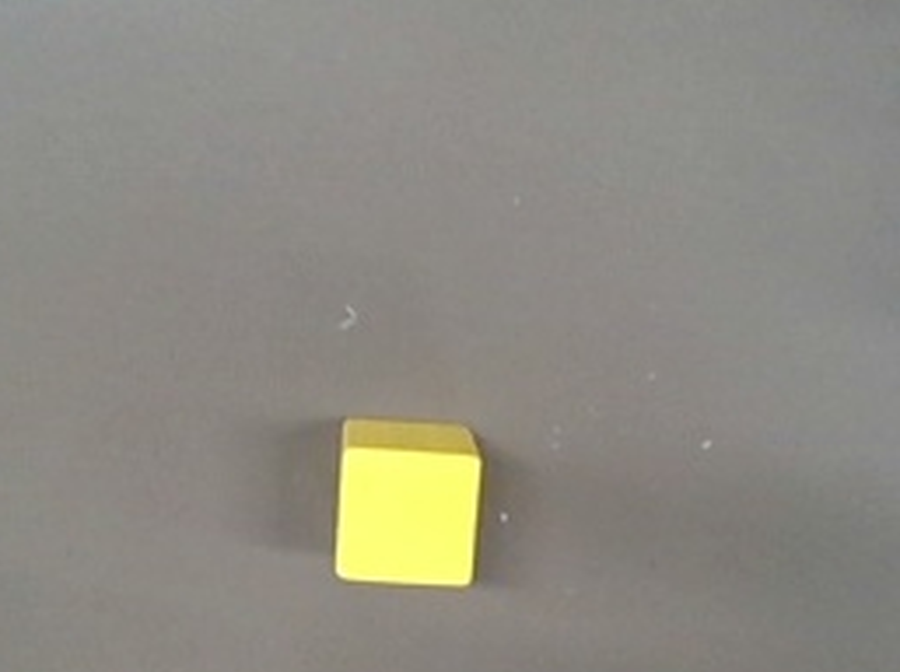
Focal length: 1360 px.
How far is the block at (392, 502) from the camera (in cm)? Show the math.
Actual span ≈ 5.1 cm
Edges: (339, 500), (483, 507)
Span in pixels = √((483 − 339)² + (507 − 500)²) = 144 px
Depth = focal length × actual span ÷ span in pixels = 1360 × 5.1 ÷ 144 = 48.2 cm
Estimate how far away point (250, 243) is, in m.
0.51
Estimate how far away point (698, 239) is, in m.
0.51
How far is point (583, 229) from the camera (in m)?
0.51
